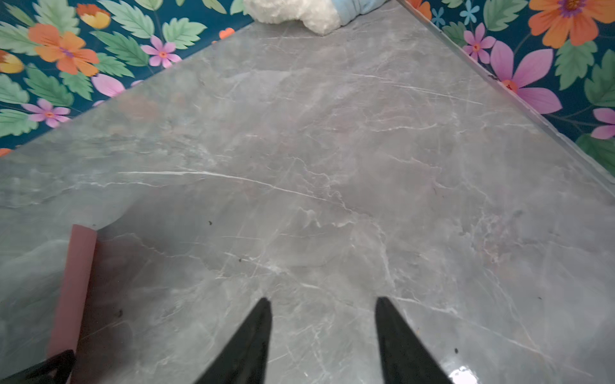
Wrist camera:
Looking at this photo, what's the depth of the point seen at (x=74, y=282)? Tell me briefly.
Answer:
242 mm, roughly.
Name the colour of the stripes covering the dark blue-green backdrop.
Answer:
It has flowers and leaves, not stripes
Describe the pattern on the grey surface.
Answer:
Marble-like, with thin pale veins
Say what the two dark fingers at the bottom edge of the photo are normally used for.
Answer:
Gripping and picking up objects
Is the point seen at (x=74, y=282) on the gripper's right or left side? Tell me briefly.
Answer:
Confirmed: left.
